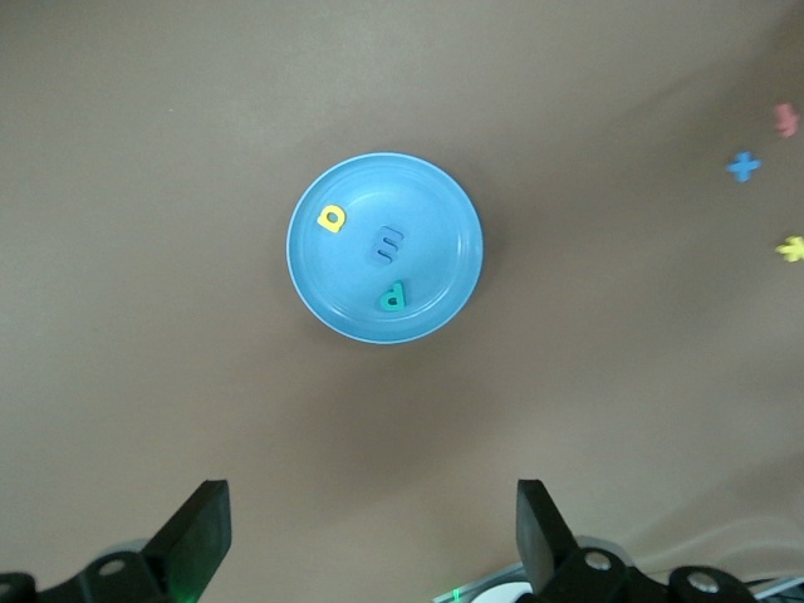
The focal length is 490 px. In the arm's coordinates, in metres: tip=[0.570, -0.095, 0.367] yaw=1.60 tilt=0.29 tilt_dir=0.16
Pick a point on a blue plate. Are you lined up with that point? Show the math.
Blue plate: pixel (386, 235)
Going straight down, the gripper lands at: (381, 239)
Error right in the picture ≈ 0.005 m
Error up in the picture ≈ 0.005 m
Picture right, in the arm's axes = (cos(yaw), sin(yaw)) = (cos(1.60), sin(1.60)) = (-0.029, 1.000)
Picture up, in the arm's axes = (-sin(yaw), cos(yaw)) = (-1.000, -0.029)
Move = error right × picture right + error up × picture up = 0.005 × (-0.029, 1.000) + 0.005 × (-1.000, -0.029) = (-0.005, 0.005) m
New position = tip + move = (0.570, -0.095) + (-0.005, 0.005) = (0.565, -0.090) m
Length of the move = √((-0.005)² + 0.005²) = 0.007 m
Lined up (within 0.02 m)? 0.007 < 0.02, so yes
